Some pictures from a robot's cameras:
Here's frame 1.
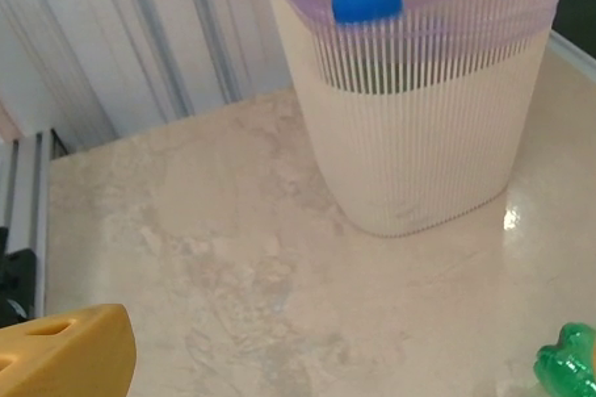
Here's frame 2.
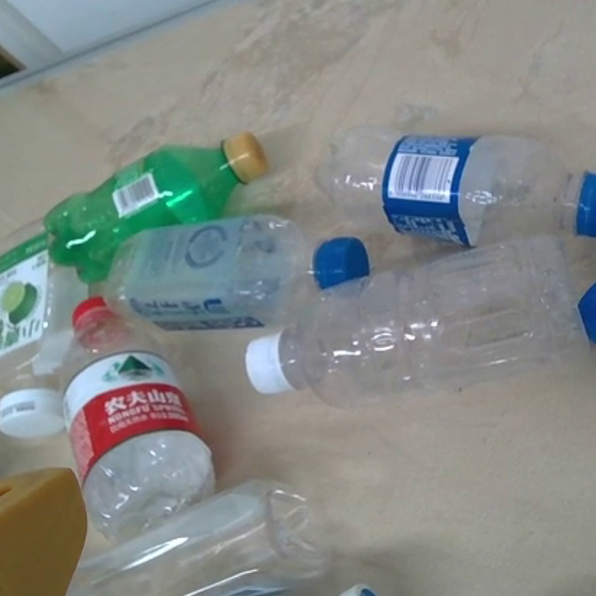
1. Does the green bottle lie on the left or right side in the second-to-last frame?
right
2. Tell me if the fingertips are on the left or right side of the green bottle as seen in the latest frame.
right
